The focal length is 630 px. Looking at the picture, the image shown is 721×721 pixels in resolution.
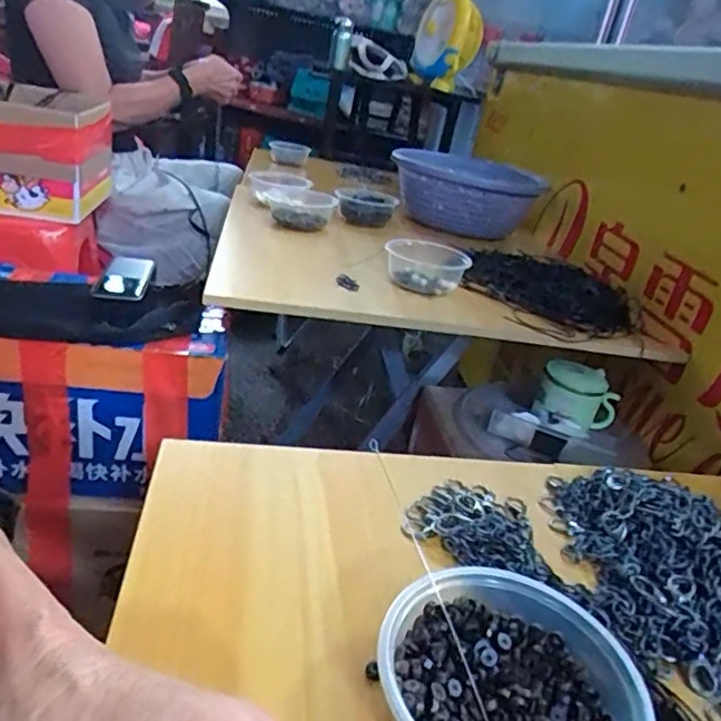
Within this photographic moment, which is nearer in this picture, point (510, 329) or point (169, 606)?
point (169, 606)

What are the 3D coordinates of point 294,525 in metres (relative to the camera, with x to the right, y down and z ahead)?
(-0.041, 0.101, 0.386)

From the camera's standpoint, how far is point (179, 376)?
668mm

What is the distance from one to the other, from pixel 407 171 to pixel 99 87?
59.3 centimetres

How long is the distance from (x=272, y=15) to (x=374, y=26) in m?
0.42

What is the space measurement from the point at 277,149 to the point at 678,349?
1179mm

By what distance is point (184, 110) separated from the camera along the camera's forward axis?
1.29m

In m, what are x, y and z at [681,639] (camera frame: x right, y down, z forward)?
(0.173, 0.150, 0.339)

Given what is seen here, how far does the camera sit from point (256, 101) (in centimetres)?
267.0

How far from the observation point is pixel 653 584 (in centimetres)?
37.0

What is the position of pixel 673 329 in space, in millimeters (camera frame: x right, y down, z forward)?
(395, -39, 793)

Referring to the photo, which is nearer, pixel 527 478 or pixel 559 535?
pixel 559 535

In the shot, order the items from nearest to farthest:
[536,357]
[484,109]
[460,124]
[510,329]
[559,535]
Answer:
[559,535] < [510,329] < [536,357] < [484,109] < [460,124]

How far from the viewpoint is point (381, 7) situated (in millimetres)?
2243

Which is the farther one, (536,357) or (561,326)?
(536,357)

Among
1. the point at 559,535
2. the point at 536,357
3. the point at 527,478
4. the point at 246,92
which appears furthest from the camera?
the point at 246,92

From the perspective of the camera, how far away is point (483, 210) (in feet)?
3.34

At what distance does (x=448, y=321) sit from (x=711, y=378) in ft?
1.04

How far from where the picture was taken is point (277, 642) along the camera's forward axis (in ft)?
1.02

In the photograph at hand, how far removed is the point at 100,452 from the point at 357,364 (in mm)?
929

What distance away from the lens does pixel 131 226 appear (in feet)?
4.25

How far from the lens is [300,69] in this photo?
2.45 metres

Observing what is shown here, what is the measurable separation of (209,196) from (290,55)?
1.47 meters
